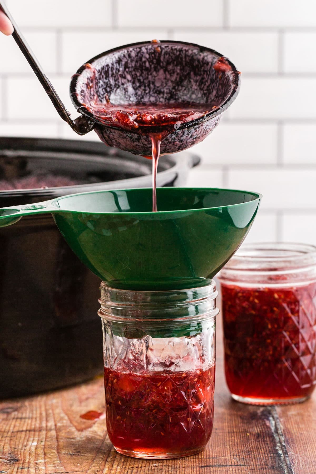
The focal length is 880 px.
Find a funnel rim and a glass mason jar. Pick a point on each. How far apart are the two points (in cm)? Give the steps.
Funnel rim: at (158, 212), depth ≈ 47.0 cm
Glass mason jar: at (158, 369), depth ≈ 51.0 cm
Difference across the image ≈ 9.0 cm
Depth difference = 51.0 - 47.0 = 4.0 cm
Straight-line distance = √(difference across the image² + depth difference²) = √(9.0² + 4.0²) = 9.8 cm
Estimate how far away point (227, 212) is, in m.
0.485
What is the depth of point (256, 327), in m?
0.578
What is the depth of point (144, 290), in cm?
50.7
